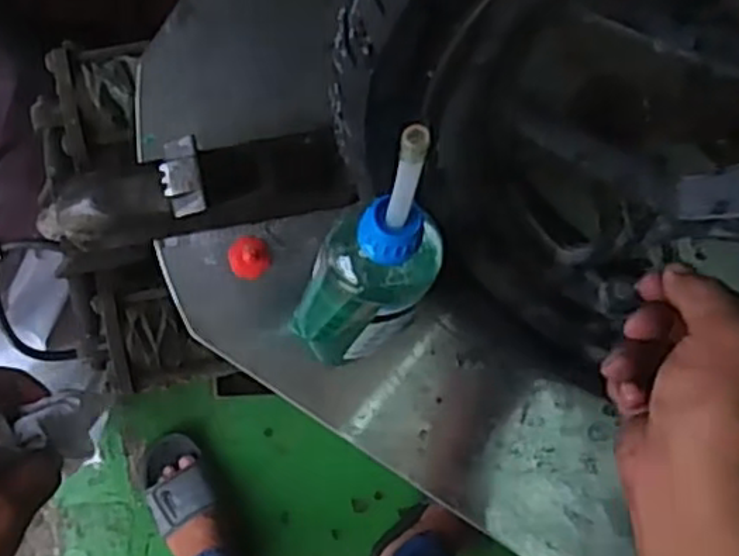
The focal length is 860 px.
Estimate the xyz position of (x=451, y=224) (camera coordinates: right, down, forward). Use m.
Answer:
(0.040, -0.026, 0.454)

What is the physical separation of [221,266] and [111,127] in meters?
0.14

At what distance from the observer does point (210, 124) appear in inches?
22.36

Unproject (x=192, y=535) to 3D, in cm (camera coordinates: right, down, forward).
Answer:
(-26.0, 37.9, 121.2)

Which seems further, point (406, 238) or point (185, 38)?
point (185, 38)

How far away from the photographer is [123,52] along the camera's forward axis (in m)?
0.61

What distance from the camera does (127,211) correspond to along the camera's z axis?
1.702ft

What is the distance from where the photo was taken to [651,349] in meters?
0.45

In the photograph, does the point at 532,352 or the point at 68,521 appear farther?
the point at 68,521

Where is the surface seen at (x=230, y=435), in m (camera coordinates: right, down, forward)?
(-0.214, 0.242, 1.288)

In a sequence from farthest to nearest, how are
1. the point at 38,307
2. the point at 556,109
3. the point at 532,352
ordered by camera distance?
1. the point at 38,307
2. the point at 556,109
3. the point at 532,352

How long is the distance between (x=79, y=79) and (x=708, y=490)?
18.40 inches

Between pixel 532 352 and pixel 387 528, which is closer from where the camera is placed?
pixel 532 352

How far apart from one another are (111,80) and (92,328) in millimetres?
174

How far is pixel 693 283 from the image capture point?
448mm

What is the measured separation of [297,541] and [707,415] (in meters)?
1.00

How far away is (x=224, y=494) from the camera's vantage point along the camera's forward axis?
128.3 cm

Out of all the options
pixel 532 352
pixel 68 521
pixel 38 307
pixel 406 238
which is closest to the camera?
pixel 406 238

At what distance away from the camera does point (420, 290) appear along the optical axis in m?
0.45

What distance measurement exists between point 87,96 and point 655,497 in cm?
43.8

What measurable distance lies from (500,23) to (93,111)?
351 mm

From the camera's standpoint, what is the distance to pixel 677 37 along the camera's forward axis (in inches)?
13.52

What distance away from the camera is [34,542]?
4.115ft
